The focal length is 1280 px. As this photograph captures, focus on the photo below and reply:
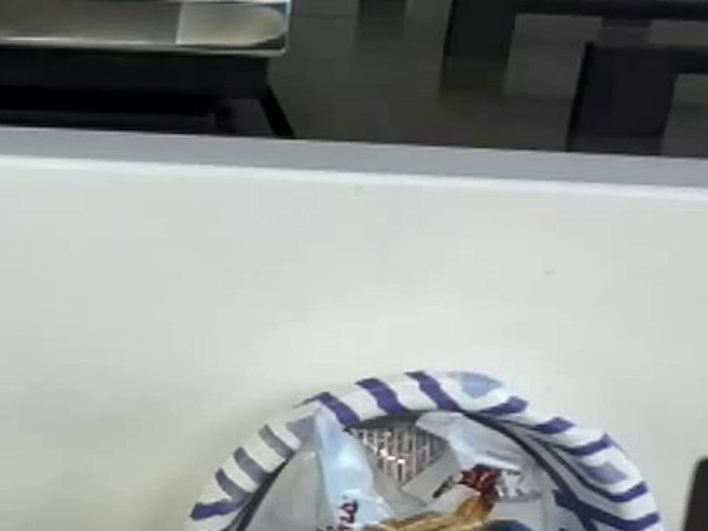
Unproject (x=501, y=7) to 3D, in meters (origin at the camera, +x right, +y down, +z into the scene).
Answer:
(0.076, -0.138, 0.733)

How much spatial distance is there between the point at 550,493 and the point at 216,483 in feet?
0.37

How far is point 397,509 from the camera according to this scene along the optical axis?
0.39 metres

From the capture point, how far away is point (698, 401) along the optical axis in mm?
433

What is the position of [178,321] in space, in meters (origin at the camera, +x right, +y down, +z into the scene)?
(-0.055, 0.017, 0.398)

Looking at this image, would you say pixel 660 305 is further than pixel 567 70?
No

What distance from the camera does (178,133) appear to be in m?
0.42

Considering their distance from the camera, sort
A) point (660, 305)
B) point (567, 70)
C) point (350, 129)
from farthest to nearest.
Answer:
point (567, 70) → point (350, 129) → point (660, 305)

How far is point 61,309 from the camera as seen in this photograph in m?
0.39

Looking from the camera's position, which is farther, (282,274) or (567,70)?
(567,70)

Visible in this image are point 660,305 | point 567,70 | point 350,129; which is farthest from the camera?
point 567,70

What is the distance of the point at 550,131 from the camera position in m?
0.55

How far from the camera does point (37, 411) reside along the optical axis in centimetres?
40.1

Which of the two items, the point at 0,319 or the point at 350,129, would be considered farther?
the point at 350,129

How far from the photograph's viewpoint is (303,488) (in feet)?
1.25

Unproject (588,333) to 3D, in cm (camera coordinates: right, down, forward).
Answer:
(7.1, 2.2, 41.9)

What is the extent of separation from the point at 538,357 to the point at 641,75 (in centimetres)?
15.5

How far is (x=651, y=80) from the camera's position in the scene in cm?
52.7

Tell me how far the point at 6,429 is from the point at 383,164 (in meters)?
0.15

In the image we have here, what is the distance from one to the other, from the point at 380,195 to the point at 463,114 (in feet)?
0.62

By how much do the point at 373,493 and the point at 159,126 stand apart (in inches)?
5.51

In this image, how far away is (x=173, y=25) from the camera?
0.42m

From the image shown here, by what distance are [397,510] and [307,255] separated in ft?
0.27
